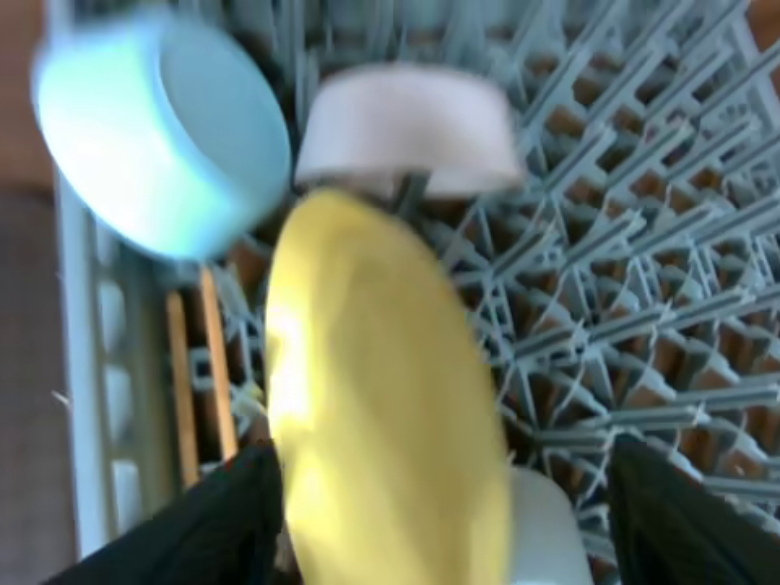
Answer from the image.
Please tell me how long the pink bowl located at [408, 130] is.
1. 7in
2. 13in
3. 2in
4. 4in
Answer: 4
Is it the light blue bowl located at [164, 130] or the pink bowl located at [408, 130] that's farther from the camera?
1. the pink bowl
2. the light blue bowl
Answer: 1
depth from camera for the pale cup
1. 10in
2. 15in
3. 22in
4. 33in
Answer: 1
